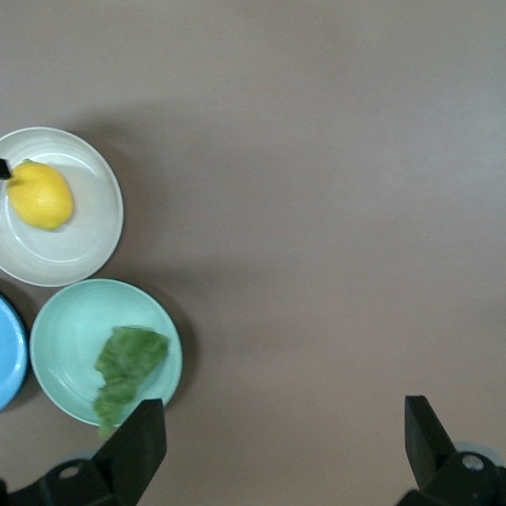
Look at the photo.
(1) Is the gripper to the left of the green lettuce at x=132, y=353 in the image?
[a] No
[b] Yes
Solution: a
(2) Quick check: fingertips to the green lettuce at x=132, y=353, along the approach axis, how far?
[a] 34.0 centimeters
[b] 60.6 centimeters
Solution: a
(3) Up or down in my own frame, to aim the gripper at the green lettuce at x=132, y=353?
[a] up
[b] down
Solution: b
